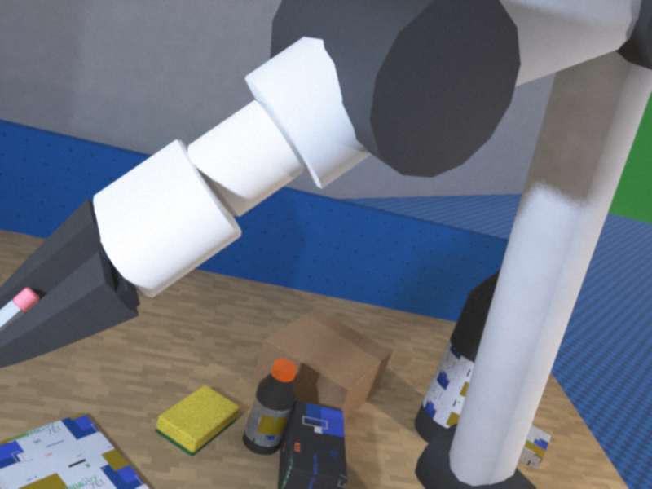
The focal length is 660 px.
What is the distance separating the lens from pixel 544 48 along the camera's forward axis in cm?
38.6

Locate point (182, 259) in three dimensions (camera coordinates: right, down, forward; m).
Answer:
(-0.071, 0.007, 0.328)

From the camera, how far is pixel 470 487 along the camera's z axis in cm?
71.5

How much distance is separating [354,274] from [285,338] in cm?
33.6

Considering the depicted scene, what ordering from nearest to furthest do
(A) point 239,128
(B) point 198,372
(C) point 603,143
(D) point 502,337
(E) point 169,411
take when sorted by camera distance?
(A) point 239,128
(C) point 603,143
(D) point 502,337
(E) point 169,411
(B) point 198,372

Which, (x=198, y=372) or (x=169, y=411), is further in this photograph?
(x=198, y=372)

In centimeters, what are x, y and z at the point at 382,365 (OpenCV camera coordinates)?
(8.7, 18.7, 102.5)

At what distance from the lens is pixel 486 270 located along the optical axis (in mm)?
1316

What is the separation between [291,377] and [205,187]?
1.783ft

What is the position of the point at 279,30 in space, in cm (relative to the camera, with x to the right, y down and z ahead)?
(-2.6, -11.8, 36.6)

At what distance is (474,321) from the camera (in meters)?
0.905

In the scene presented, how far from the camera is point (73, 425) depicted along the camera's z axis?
79.7 centimetres

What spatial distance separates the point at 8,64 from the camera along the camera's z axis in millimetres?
2555

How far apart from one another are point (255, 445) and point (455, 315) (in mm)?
624

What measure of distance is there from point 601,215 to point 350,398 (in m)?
0.502

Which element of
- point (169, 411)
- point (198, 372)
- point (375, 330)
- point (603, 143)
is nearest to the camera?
point (603, 143)

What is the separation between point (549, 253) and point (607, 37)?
19.5 centimetres

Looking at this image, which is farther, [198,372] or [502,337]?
[198,372]

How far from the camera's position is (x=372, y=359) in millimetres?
1001

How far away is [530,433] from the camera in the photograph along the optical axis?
1.036 metres

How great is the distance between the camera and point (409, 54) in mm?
302

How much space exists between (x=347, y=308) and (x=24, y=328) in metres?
0.980
